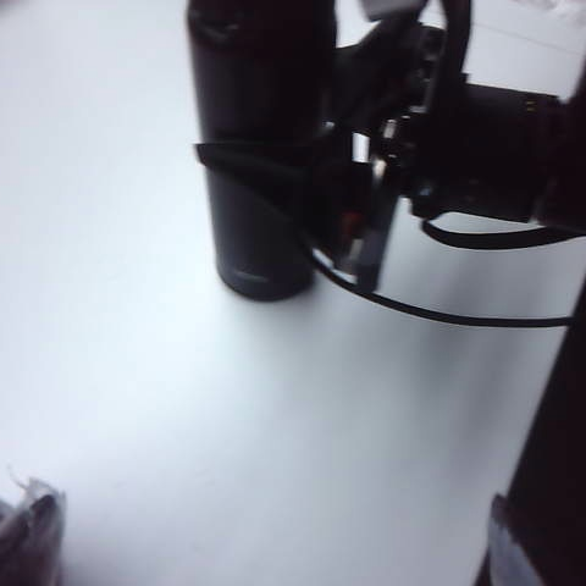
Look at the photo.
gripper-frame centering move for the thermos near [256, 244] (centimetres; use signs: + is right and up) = -3, -5
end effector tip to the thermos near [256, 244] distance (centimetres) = 22
